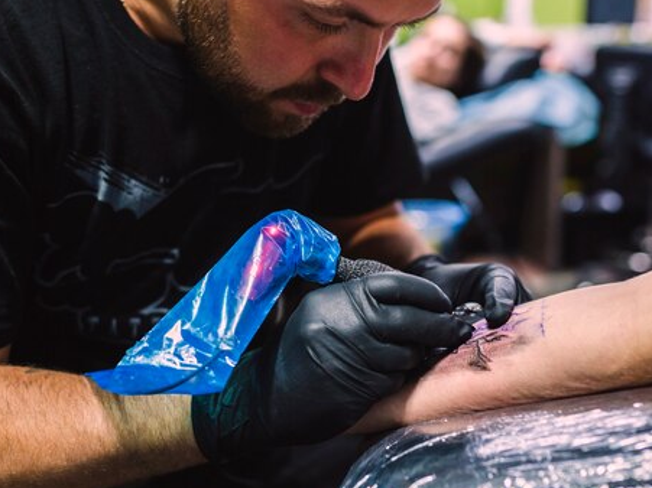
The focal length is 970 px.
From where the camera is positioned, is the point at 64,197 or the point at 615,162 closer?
the point at 64,197

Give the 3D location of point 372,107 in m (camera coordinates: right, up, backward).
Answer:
(0.06, 0.18, -1.31)

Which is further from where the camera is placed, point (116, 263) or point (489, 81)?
point (489, 81)

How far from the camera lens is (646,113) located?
3950 millimetres

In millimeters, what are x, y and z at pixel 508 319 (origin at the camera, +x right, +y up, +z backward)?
(174, -73, -939)

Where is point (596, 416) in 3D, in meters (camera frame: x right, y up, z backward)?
(0.21, -0.14, -0.77)

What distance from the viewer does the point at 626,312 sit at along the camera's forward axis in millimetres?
852

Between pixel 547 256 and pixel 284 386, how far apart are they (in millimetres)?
3399

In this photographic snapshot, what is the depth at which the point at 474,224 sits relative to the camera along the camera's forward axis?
394 centimetres

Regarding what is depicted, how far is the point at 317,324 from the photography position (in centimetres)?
82

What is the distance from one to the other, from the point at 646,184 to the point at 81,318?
3.46 metres

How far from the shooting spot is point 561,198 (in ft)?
13.7

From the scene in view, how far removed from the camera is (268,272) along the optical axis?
80cm

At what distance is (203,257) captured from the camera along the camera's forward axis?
1.17m

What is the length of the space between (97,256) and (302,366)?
363 mm

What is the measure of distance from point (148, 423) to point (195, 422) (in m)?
0.05

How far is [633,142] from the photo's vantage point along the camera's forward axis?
151 inches

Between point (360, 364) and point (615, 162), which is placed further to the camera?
point (615, 162)

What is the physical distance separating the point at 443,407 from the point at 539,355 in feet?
0.32

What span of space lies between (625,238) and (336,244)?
3.94 metres

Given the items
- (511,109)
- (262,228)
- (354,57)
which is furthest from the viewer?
(511,109)

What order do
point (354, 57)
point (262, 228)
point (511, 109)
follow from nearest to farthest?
point (262, 228) → point (354, 57) → point (511, 109)

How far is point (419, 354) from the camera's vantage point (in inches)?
34.2
